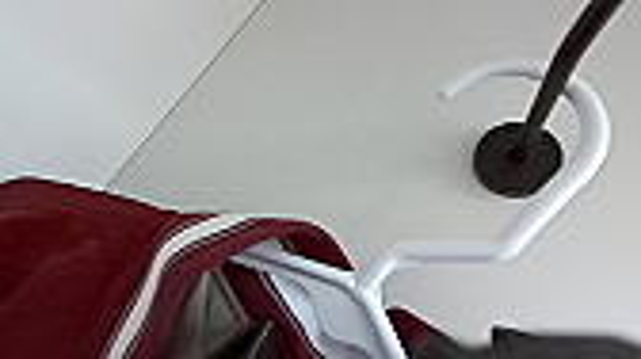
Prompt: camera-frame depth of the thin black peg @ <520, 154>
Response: 8.5 in.

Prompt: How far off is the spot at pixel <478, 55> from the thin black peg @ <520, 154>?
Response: 3.8 in.

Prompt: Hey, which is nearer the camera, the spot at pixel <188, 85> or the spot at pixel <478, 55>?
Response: The spot at pixel <478, 55>.

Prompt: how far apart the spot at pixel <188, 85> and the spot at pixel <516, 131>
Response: 11.2 in.

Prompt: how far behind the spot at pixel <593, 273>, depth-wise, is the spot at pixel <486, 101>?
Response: 2.0 in.

